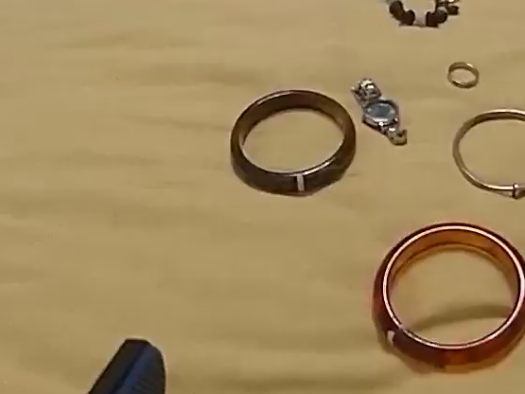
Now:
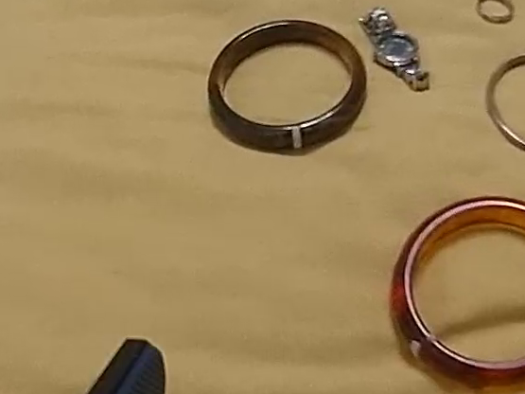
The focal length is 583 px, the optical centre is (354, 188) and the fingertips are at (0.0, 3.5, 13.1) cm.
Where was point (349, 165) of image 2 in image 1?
[344, 202]
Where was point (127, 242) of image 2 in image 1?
[168, 261]
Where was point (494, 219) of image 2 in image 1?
[455, 240]
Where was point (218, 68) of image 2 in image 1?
[238, 128]
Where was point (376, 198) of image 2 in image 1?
[365, 226]
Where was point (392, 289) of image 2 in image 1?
[373, 295]
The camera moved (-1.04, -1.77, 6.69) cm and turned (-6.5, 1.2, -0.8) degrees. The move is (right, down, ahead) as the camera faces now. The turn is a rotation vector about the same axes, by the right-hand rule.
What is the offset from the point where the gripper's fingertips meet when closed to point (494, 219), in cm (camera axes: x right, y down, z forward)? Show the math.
Match in image 1: (455, 240)
Lens distortion: small
Corrected for the turn = (455, 240) rotated by (6.5, -1.2, 0.8) degrees = (442, 175)
Parallax in x = 442 − 494 = -52 px
Pixels from centre = 442 − 354 = 88 px
Depth = (focal length × move right − pixels from centre × move ahead) ÷ parallax = (583 × (-1.04) − 88 × 6.69) ÷ (-52) = (-606.32 − 588.72) ÷ (-52) = -1195.04 ÷ (-52) = 23.0 cm
Right of the camera ≈ 5.7 cm
Down from the camera ≈ 1.2 cm
Offset = (right, down, depth) − fingertips = (5.7, 1.2, 23.0) − (0.0, 3.5, 13.1) = (5.7, -2.3, 9.9) cm
Would closing now pinch that exact spot? no
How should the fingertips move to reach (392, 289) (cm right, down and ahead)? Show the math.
Match in image 1: (373, 295)
Lens distortion: small
Corrected for the turn = (373, 295) rotated by (6.5, -1.2, 0.8) degrees = (360, 228)
Parallax in y = 228 − 289 = -61 px
Pixels from centre = 228 − 188 = 40 px
Depth = (focal length × move down − pixels from centre × move ahead) ÷ parallax = (583 × (-1.77) − 40 × 6.69) ÷ (-61) = (-1031.91 − 267.6) ÷ (-61) = -1299.51 ÷ (-61) = 21.3 cm
Right of the camera = (x − centre x) × depth ÷ focal length = (392 − 354) × 21.3 ÷ 583 = 1.4 cm
Down from the camera = (y − centre y) × depth ÷ focal length = (289 − 188) × 21.3 ÷ 583 = 3.7 cm
Offset = (right, down, depth) − fingertips = (1.4, 3.7, 21.3) − (0.0, 3.5, 13.1) = (1.4, 0.2, 8.2) cm
Would closing now pinch that exact spot? no
